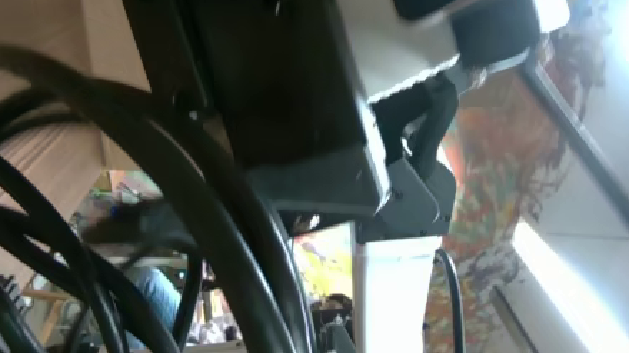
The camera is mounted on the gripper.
Operator: Estimate depth: pixel x=525, y=299.
Options: 4.85 m | 2.97 m
Robot: 2.97 m
Operator: How far from the camera would you say pixel x=433, y=215 is?
Options: 0.15 m | 0.81 m | 0.26 m | 0.46 m
Robot: 0.26 m
Operator: How far off is pixel x=545, y=342 from whoever took this picture?
Options: 2.77 m | 1.13 m | 1.77 m
Robot: 2.77 m
Operator: does pixel x=445, y=325 sit closer to the lens than pixel x=552, y=315 does
Options: No | Yes
Robot: No
